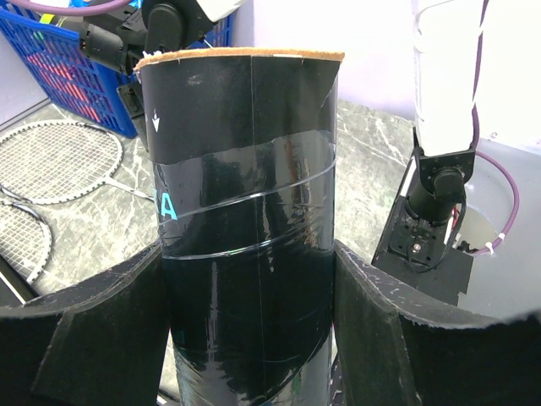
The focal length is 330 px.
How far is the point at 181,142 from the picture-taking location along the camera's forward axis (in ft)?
0.303

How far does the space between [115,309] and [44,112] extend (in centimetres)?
75.5

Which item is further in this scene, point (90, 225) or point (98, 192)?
point (98, 192)

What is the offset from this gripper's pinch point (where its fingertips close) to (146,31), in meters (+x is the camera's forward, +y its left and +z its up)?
(0.194, 0.123, 0.199)

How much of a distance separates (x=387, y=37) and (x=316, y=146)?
2.151 ft

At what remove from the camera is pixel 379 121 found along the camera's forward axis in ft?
2.229

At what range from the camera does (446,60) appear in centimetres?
31.7

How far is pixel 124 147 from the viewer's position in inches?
23.80

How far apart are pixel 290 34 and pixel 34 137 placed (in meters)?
0.558

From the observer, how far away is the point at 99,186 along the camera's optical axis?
54.2 centimetres

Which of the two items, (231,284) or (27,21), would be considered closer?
(231,284)

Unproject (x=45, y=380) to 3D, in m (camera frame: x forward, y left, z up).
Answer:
(0.060, 0.041, -0.032)

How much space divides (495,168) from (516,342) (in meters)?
0.677

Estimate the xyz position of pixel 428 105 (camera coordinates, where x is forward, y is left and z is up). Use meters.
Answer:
(0.355, -0.172, 0.108)

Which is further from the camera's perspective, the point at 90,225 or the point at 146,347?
the point at 90,225

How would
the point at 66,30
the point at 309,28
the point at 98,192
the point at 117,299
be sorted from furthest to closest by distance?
the point at 309,28 → the point at 98,192 → the point at 66,30 → the point at 117,299

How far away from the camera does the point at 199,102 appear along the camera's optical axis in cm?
8.8

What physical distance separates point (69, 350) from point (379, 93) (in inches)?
30.12

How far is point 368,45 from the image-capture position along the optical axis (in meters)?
0.663

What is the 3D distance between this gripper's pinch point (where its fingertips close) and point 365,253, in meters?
0.359

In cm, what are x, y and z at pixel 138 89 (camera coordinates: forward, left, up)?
(46.6, 18.6, 16.4)

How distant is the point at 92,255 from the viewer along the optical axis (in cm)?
45.9

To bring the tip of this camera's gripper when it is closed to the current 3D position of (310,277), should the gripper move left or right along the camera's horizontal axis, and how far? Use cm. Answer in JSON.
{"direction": "right", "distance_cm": 2.0}

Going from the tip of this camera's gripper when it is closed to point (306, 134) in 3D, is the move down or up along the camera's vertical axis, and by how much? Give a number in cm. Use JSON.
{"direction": "up", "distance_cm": 3.8}

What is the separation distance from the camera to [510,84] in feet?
1.962

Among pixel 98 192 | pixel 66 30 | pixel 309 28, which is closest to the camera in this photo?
pixel 66 30

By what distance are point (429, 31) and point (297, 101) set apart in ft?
0.935
